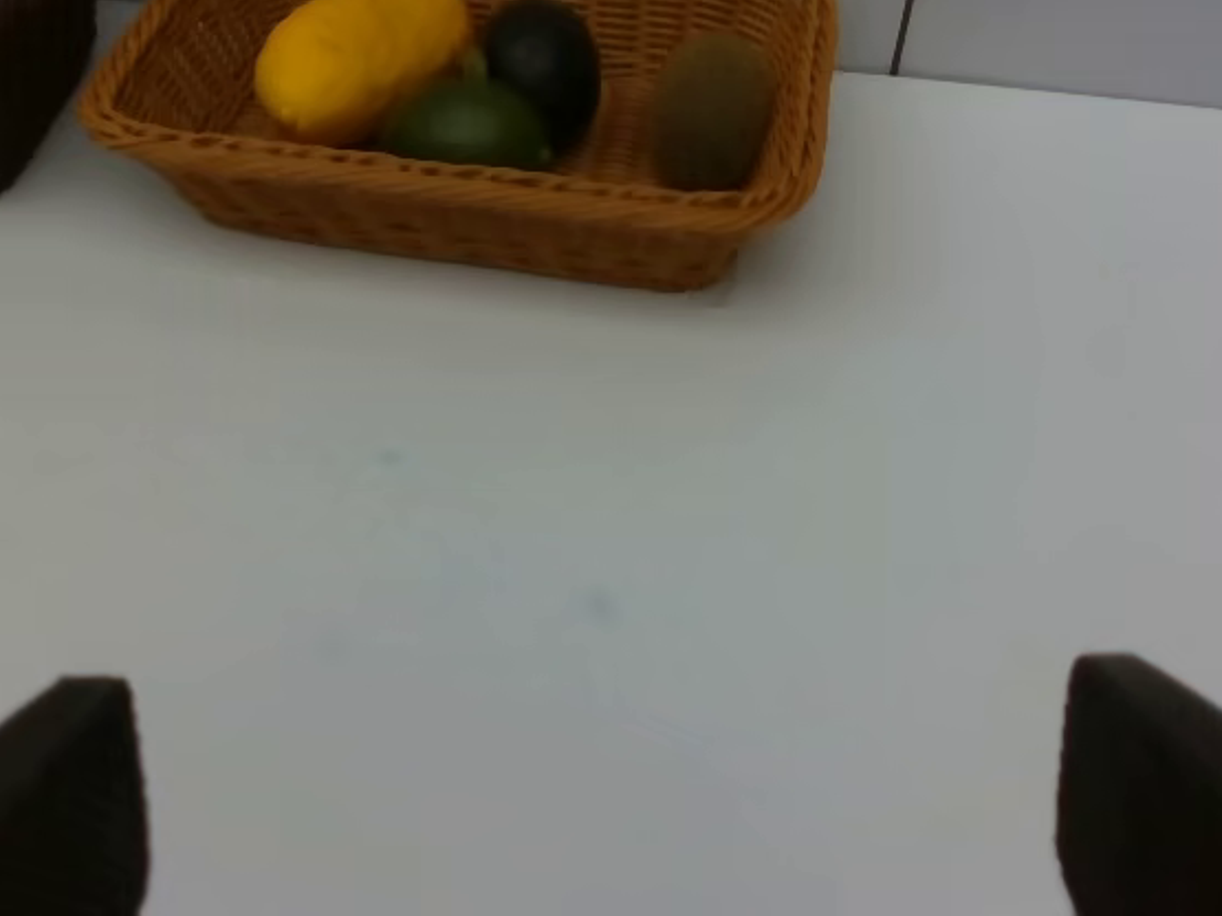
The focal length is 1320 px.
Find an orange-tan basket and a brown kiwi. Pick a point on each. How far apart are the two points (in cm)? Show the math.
Orange-tan basket: pixel (172, 102), depth ≈ 58.1 cm
Brown kiwi: pixel (716, 91), depth ≈ 56.0 cm
Difference in the image plane ≈ 23.4 cm
Depth difference = 58.1 − 56.0 = 2.1 cm
Distance = √(difference in the image plane² + depth difference²) = √(23.4² + 2.1²) = 23.5 cm
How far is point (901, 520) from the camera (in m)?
0.472
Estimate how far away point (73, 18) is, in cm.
63.0
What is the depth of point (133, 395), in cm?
51.2
